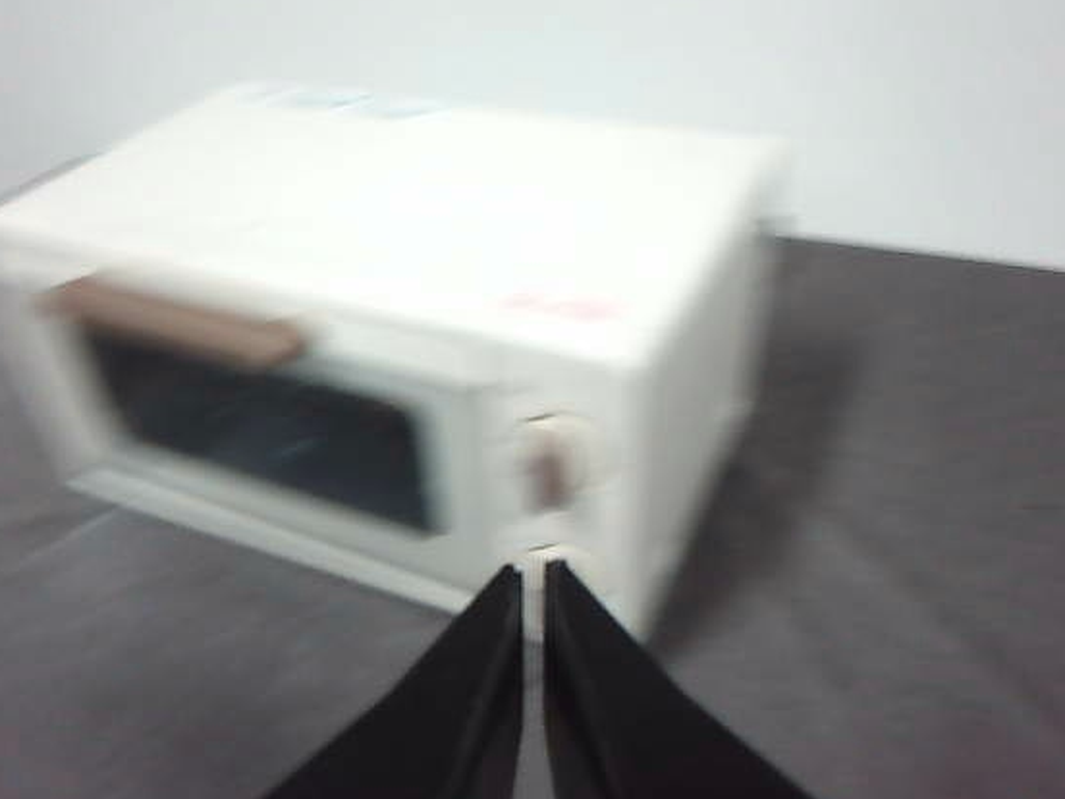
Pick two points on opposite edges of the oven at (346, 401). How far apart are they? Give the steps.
True span ≈ 28.2 cm
Opposite edges: (325, 569), (385, 100)
Span in pixels = √((385 - 325)² + (569 - 100)²) = 473 px
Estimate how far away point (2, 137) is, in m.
1.04
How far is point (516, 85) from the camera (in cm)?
77.4
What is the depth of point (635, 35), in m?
0.71
